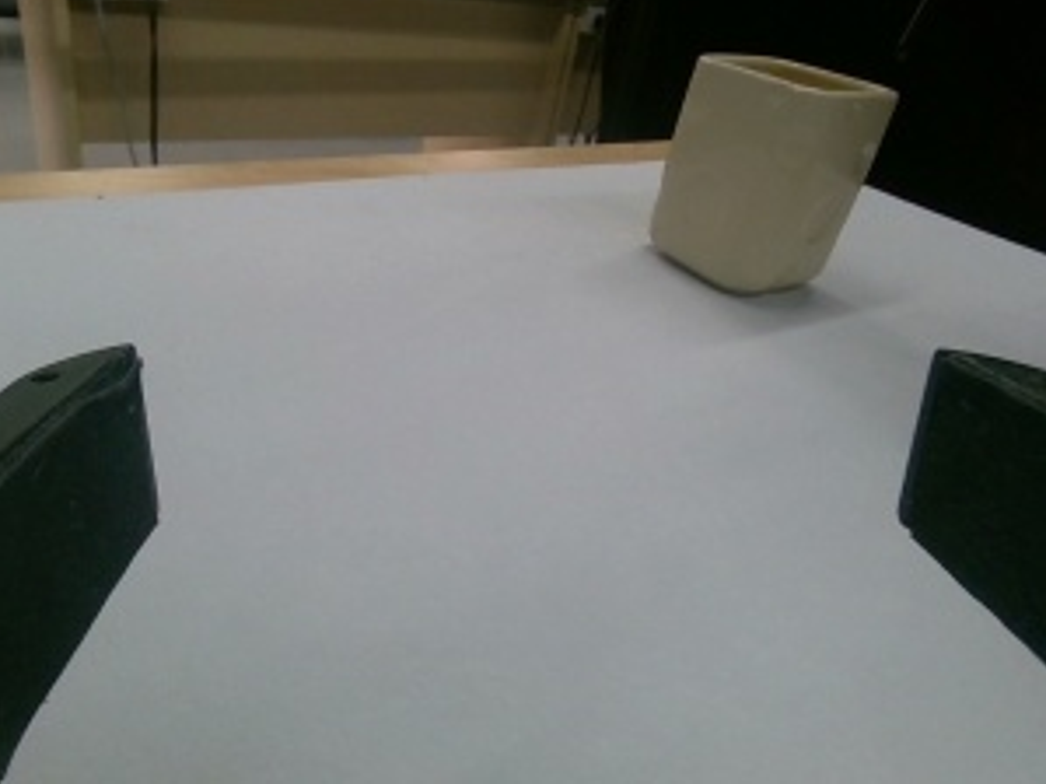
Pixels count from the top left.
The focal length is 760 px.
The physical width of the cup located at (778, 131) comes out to 10 centimeters.
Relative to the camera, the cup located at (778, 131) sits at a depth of 36 centimeters.
